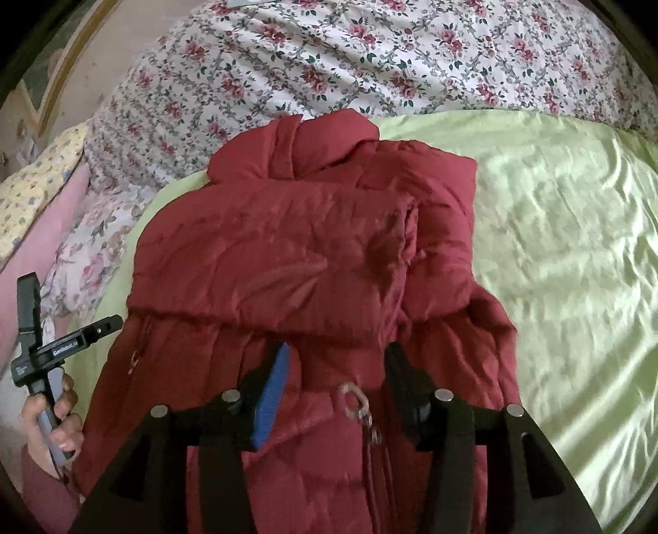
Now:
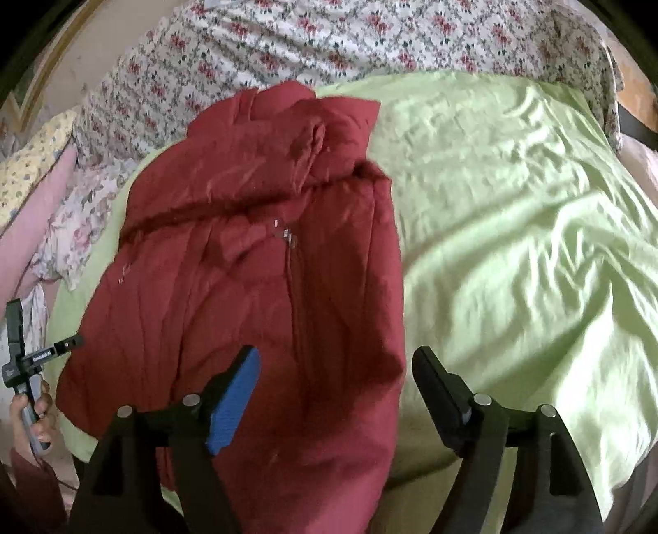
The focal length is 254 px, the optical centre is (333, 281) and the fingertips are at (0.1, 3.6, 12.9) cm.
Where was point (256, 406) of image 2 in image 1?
out of view
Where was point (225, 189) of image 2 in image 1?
[263, 311]
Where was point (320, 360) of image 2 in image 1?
out of view
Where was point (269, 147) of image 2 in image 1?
[331, 241]
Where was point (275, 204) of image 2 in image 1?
[343, 351]
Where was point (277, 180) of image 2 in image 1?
[349, 318]
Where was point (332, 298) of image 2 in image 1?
out of view
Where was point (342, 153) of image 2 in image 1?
[449, 270]
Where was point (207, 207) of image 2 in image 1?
[236, 325]
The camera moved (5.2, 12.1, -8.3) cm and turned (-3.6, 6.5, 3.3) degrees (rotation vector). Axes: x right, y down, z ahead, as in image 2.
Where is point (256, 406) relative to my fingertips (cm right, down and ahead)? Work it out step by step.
Match in image 1: out of view, so can't triangulate
Depth by eye ≈ 13.7 cm
Right of the camera ≈ -4.7 cm
Down from the camera ≈ 7.7 cm
Offset = (right, down, depth) - fingertips = (-4.7, 7.7, 13.7) - (0.1, 3.6, 12.9) = (-4.8, 4.1, 0.8) cm
Between the fingers? no
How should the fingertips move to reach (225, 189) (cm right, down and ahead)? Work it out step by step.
Match in image 1: (263, 311)
Lens distortion: too large to triangulate
Depth by eye ≈ 26.1 cm
Right of the camera ≈ -12.5 cm
Down from the camera ≈ -10.7 cm
Offset = (right, down, depth) - fingertips = (-12.5, -10.7, 26.1) - (0.1, 3.6, 12.9) = (-12.6, -14.3, 13.2) cm
Between the fingers? no
